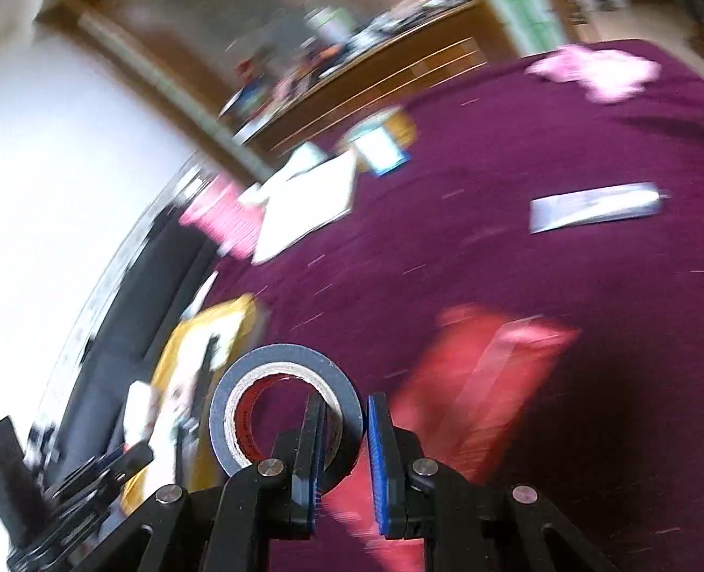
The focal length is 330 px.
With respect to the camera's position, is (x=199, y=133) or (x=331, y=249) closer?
(x=331, y=249)

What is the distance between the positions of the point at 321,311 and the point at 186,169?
178.2 cm

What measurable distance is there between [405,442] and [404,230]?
10.49 inches

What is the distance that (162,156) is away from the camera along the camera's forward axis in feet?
5.159

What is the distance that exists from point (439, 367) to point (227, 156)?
1780mm

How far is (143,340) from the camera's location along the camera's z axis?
3.698ft

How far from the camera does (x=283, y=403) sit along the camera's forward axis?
0.935 feet

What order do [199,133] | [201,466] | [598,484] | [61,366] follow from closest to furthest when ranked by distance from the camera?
[598,484] < [201,466] < [61,366] < [199,133]

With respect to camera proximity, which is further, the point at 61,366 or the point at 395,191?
the point at 61,366

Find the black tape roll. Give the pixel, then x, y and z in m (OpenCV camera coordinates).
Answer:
[281, 409], at (-0.064, 0.111, 0.280)

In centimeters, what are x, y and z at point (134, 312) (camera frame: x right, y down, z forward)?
(-89.9, 9.0, 115.6)

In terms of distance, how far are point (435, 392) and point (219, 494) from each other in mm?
135

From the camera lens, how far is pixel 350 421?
10.7 centimetres

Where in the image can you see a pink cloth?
(597, 72)

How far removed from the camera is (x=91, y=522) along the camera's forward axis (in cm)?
12.0

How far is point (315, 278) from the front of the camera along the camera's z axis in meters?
0.378

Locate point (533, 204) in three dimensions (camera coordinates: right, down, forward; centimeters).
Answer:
(15.2, -7.2, 24.2)

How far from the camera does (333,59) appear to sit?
102.3 centimetres

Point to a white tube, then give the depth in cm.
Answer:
(591, 206), 18.9 cm

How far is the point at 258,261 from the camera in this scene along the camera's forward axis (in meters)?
0.503
